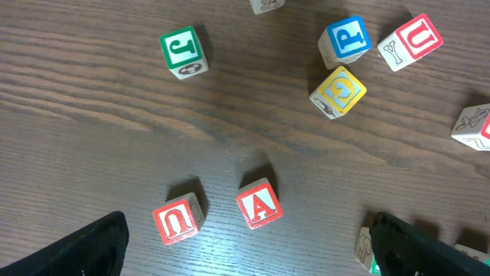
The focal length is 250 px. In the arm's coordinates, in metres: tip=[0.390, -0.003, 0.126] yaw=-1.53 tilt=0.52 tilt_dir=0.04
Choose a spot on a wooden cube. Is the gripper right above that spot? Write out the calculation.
Wooden cube: at (257, 206)
Spot straight below the gripper: (245, 187)
Gap right in the picture ≈ 0.010 m
Gap up in the picture ≈ -0.014 m
Picture right, in the arm's axes = (cos(yaw), sin(yaw)) = (cos(-1.53), sin(-1.53)) = (0.041, -0.999)
Picture up, in the arm's axes = (-sin(yaw), cos(yaw)) = (0.999, 0.041)
Move = gap right * picture right + gap up * picture up = 0.010 * (0.041, -0.999) + (-0.014) * (0.999, 0.041) = (-0.014, -0.011) m
Target = tip + move = (0.390, -0.003) + (-0.014, -0.011) = (0.376, -0.014) m
Distance to move = sqrt((-0.014)^2 + (-0.011)^2) = 0.018 m
Lined up (within 0.02 m)? 0.018 < 0.02, so yes
